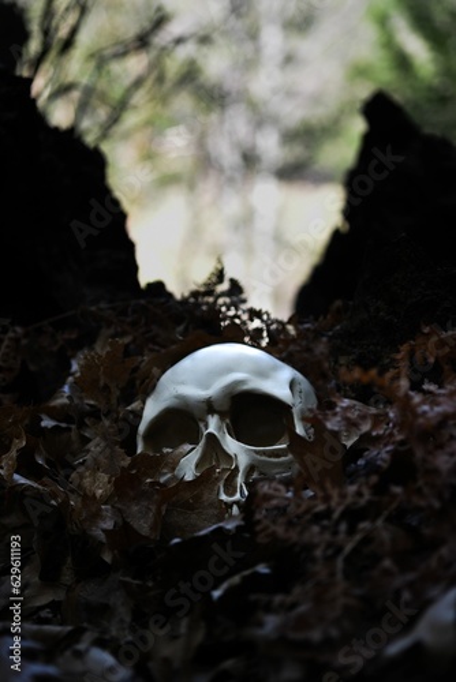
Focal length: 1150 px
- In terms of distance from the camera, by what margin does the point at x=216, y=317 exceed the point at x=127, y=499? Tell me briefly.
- by 10.9 inches
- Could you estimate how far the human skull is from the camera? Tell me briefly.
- Roughly 34.5 inches.
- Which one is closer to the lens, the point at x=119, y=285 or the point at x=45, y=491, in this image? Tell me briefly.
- The point at x=45, y=491 is closer.
